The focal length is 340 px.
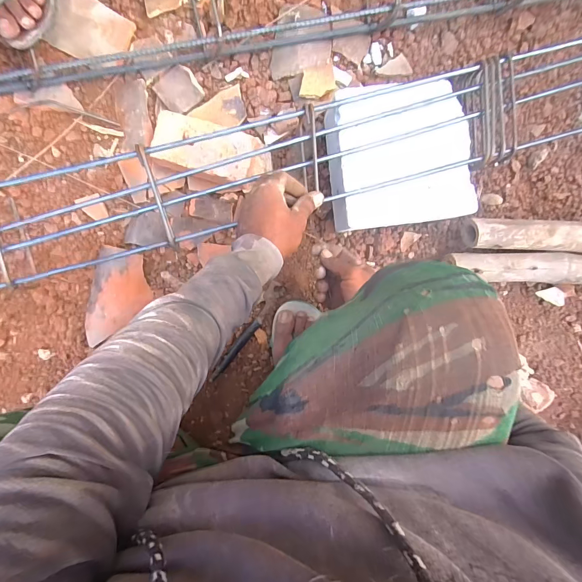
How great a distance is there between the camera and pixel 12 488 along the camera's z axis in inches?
7.49

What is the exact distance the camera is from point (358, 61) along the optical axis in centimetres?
58.1

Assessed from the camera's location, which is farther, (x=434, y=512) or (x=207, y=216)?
(x=207, y=216)

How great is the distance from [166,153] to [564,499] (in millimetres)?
606

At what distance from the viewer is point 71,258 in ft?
1.996

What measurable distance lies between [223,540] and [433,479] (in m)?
0.136

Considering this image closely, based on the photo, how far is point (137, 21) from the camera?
21.62 inches

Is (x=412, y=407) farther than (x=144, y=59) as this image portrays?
No

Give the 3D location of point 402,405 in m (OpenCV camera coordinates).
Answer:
(0.070, 0.072, 0.214)

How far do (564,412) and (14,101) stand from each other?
1177 mm

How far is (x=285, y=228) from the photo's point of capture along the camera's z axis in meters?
0.420

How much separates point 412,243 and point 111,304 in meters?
0.557

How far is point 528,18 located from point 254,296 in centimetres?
67.9

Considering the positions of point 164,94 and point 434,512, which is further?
point 164,94

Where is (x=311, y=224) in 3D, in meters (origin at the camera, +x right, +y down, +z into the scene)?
(0.038, -0.122, 0.625)

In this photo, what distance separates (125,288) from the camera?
601 mm

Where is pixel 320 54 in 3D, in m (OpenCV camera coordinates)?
(0.050, -0.395, 0.571)

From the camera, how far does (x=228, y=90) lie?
580mm

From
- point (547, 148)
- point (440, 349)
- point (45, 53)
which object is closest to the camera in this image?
point (440, 349)

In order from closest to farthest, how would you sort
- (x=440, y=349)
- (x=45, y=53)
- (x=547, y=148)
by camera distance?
(x=440, y=349)
(x=45, y=53)
(x=547, y=148)

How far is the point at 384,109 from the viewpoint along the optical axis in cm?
49.6

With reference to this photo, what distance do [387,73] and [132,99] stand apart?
0.434 metres

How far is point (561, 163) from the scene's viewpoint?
629 mm
